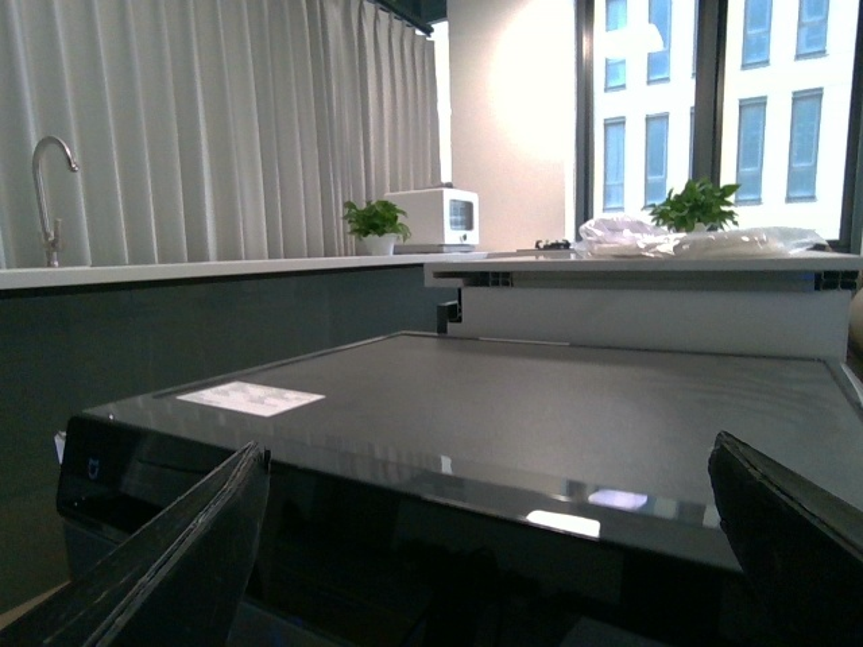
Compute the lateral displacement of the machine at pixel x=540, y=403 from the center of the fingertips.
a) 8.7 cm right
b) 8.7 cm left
a) 8.7 cm right

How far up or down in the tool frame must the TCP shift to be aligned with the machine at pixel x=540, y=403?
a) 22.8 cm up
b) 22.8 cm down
b) 22.8 cm down

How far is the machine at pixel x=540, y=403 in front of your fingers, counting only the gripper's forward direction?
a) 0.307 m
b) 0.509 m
a) 0.307 m

